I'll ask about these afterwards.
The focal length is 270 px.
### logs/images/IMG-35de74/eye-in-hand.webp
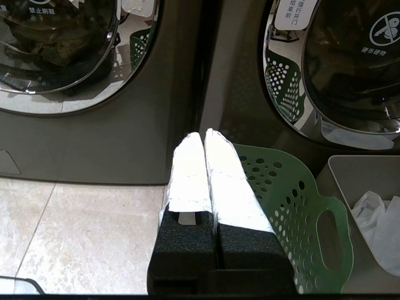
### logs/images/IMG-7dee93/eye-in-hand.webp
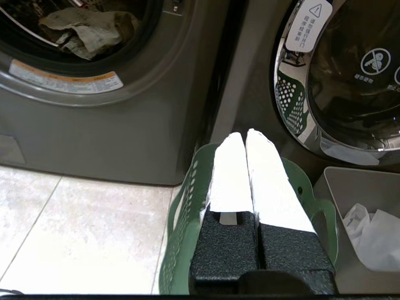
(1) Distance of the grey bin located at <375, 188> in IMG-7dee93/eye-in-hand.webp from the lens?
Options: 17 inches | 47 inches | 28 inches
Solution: 28 inches
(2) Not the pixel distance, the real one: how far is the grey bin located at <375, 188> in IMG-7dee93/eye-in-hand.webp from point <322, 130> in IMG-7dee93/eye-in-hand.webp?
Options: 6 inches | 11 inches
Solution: 11 inches
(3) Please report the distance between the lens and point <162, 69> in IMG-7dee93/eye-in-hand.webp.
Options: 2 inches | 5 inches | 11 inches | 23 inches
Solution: 23 inches
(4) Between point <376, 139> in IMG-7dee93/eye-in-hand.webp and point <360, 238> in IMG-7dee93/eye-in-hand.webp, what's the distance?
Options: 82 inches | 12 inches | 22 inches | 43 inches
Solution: 12 inches
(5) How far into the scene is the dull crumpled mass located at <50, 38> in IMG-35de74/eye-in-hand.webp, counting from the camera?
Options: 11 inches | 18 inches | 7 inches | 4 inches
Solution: 18 inches
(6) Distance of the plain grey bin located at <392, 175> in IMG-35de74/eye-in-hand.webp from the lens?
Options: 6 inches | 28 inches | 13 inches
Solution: 28 inches
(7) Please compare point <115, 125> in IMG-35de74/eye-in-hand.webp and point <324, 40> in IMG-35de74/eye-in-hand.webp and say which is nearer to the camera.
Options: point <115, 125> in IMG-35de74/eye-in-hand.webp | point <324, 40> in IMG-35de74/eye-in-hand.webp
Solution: point <324, 40> in IMG-35de74/eye-in-hand.webp
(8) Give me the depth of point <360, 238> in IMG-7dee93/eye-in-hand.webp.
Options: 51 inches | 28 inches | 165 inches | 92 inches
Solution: 28 inches
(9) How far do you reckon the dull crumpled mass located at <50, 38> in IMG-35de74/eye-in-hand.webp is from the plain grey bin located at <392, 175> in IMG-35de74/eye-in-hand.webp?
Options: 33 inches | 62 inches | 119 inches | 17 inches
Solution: 33 inches
